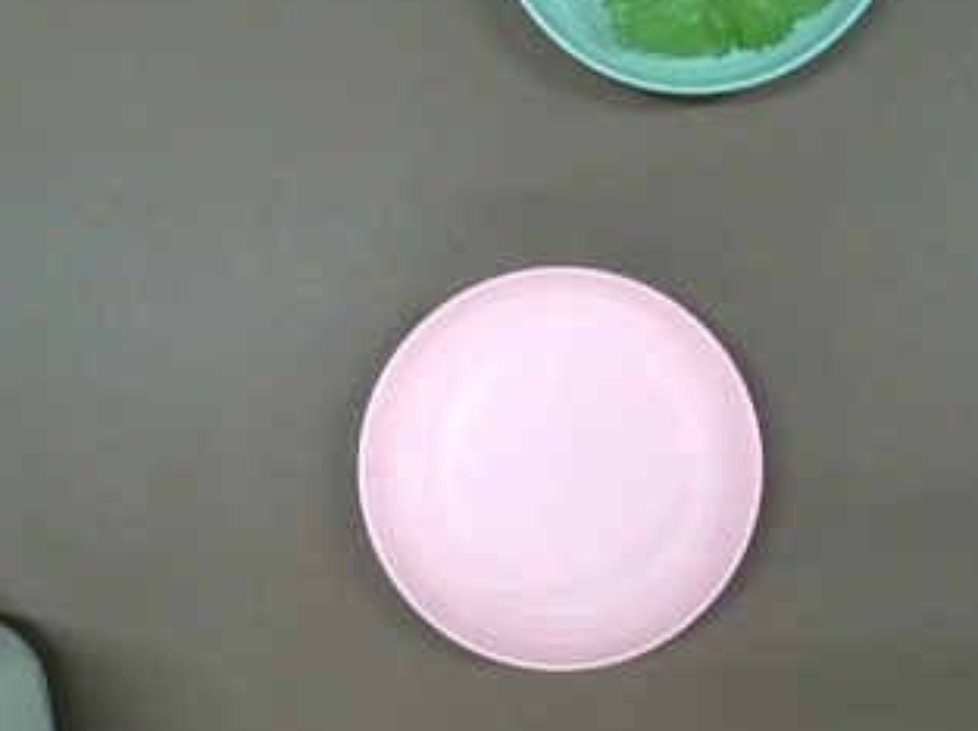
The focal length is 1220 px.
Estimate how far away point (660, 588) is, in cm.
61.7
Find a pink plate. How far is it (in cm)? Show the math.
Pixel: (563, 435)
Endpoints: (360, 470), (760, 470)
Size in the image = 760 − 360 = 400 px
True size ≈ 20.1 cm
Depth = focal length × true size ÷ size in the image = 1220 × 20.1 ÷ 400 = 61.3 cm
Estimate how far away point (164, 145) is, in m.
0.618
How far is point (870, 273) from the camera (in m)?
0.608
